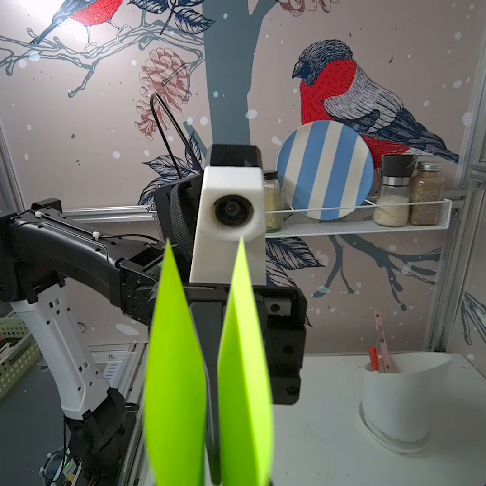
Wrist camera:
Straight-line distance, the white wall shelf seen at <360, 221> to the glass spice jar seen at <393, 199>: 2.9 inches.
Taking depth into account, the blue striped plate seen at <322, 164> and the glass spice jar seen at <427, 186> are 7.8 inches apart.
